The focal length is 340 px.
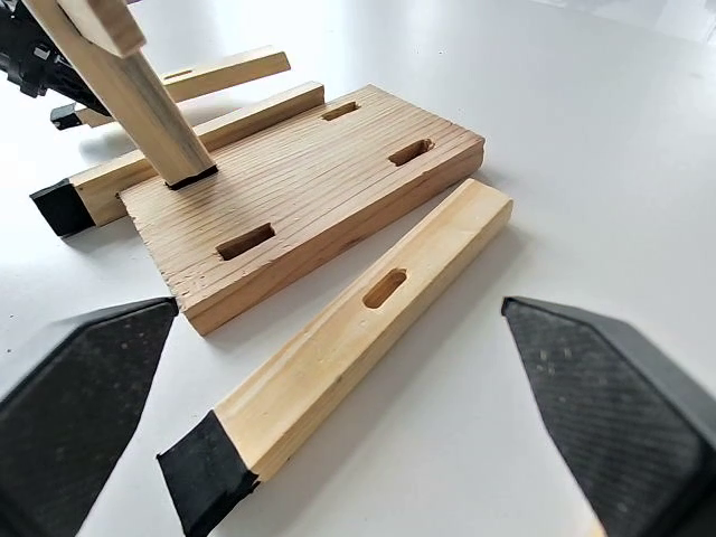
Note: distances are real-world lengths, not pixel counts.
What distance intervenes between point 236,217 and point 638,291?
0.755 ft

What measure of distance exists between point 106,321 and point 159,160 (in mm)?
189

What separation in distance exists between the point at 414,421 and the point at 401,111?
23.0cm

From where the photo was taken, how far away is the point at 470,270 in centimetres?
20.2

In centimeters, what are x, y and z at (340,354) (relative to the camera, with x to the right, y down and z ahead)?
(-0.6, 3.0, 15.4)

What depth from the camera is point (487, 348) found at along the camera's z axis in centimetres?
17.0

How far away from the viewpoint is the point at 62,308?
0.209 metres

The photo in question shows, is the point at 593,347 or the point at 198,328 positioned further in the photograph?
the point at 198,328

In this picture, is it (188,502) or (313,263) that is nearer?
(188,502)

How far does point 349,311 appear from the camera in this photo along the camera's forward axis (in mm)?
167

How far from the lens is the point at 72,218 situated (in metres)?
0.239

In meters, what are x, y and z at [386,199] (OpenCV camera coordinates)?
(0.021, -0.056, 0.214)

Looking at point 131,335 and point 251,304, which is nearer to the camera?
point 131,335

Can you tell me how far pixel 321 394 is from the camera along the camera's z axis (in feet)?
0.472

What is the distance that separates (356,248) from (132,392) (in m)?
0.161

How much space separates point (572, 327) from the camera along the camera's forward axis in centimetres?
6.5

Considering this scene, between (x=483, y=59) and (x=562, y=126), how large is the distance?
0.484ft

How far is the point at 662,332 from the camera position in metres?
0.166

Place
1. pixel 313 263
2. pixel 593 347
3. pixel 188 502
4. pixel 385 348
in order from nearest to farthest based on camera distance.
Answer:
1. pixel 593 347
2. pixel 188 502
3. pixel 385 348
4. pixel 313 263

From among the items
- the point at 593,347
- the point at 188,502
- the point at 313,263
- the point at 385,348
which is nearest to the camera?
the point at 593,347

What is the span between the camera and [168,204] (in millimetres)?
223

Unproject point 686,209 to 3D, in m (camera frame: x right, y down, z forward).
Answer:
(0.210, -0.050, 0.212)

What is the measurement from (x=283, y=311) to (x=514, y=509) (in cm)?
14.0
